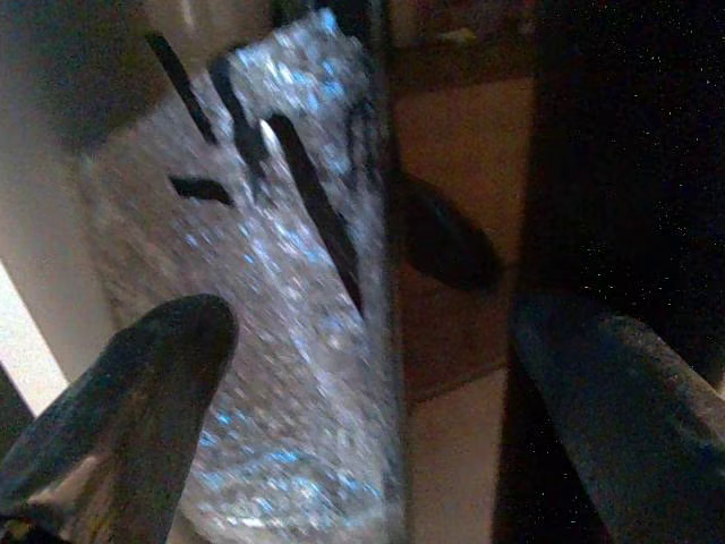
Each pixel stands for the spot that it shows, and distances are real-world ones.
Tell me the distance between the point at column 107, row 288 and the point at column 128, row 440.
21.3 cm
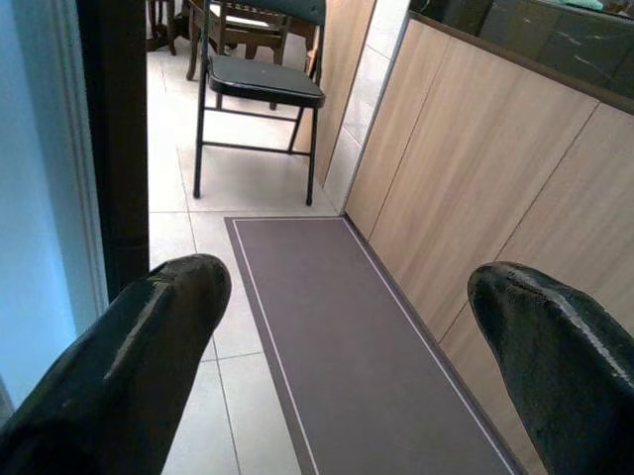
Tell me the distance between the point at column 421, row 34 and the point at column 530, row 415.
125.3 cm
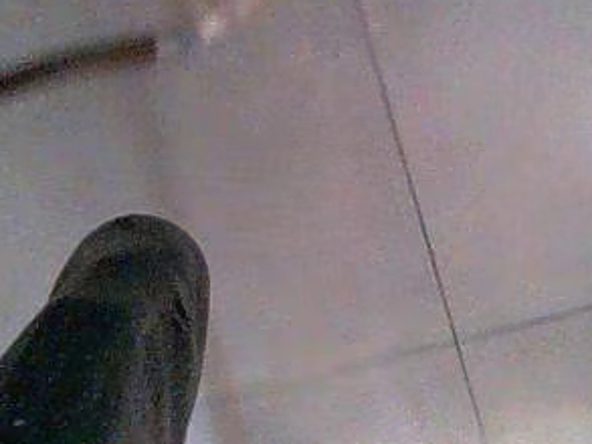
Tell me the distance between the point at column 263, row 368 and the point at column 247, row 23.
28.5 cm
